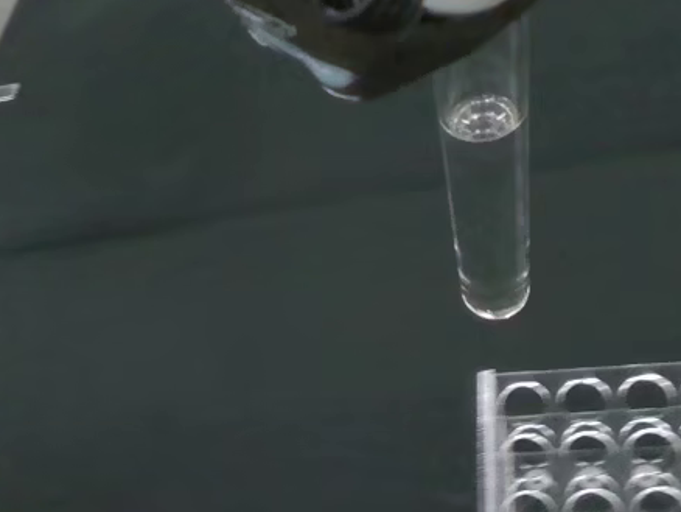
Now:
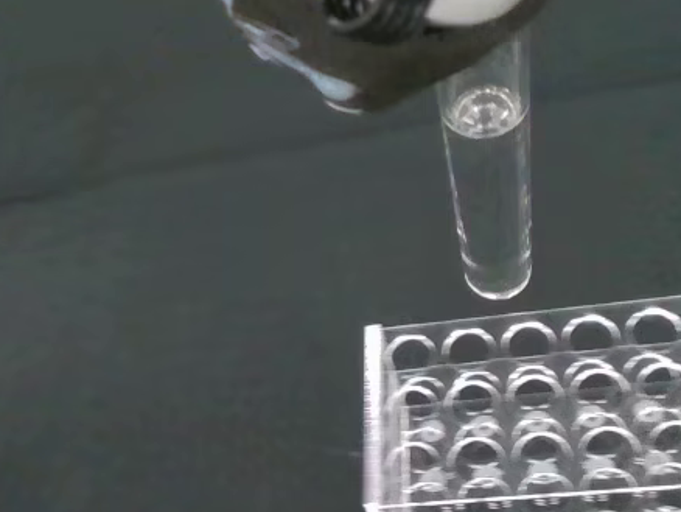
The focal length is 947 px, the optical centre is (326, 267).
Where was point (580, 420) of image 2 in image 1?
out of view
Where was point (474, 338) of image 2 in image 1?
[588, 388]
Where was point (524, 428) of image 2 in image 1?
[633, 482]
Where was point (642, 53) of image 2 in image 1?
out of view
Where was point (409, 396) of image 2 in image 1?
[518, 443]
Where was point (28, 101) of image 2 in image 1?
[136, 139]
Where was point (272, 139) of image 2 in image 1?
[374, 181]
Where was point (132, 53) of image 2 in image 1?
[237, 95]
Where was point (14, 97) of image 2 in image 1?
[123, 134]
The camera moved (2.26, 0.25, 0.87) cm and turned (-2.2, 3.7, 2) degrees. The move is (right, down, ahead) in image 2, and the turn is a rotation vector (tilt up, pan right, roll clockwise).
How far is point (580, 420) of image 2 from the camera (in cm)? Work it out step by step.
Match in image 1: out of view, so can't triangulate
Estimated depth ≈ 42.5 cm
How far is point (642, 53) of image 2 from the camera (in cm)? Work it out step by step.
Match in image 1: out of view, so can't triangulate
Estimated depth ≈ 56.2 cm
